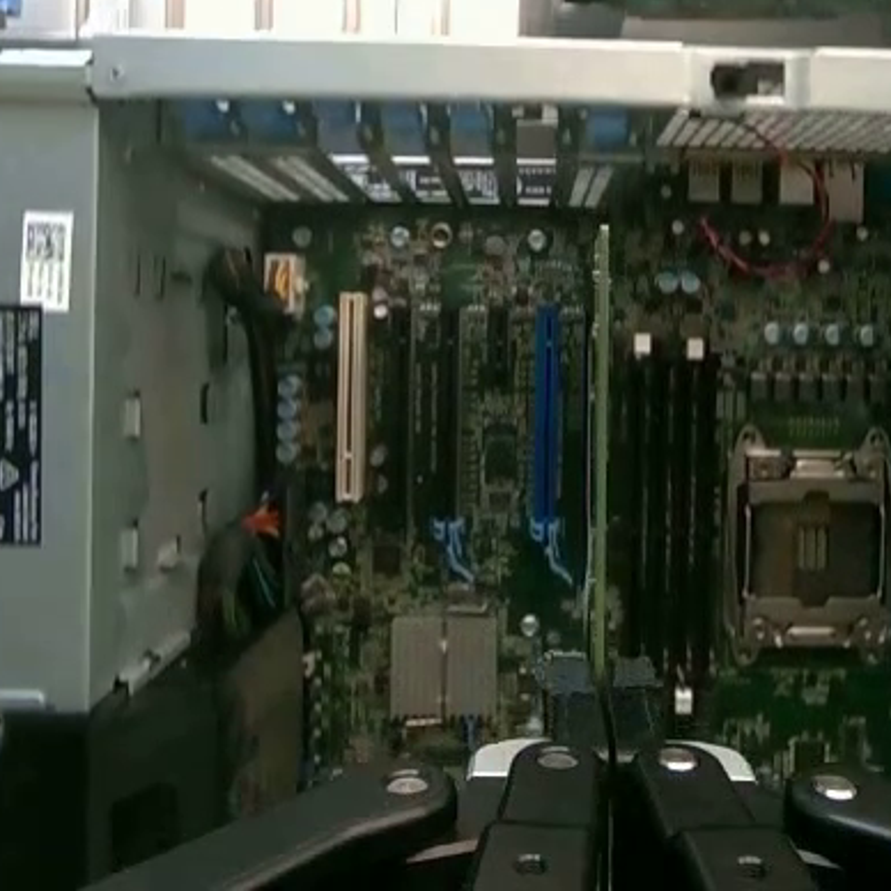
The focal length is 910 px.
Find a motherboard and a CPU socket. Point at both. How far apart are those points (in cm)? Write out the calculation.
Motherboard: at (687, 432), depth ≈ 38.7 cm
CPU socket: at (811, 522), depth ≈ 38.7 cm
Offset in the image plane ≈ 6.6 cm
Depth offset = 38.7 - 38.7 = 0.0 cm
Distance = sqrt(offset in the image plane^2 + depth offset^2) = sqrt(6.6^2 + 0.0^2) = 6.6 cm
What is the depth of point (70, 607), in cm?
23.9
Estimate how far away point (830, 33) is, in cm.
40.6
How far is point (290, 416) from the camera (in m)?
0.38
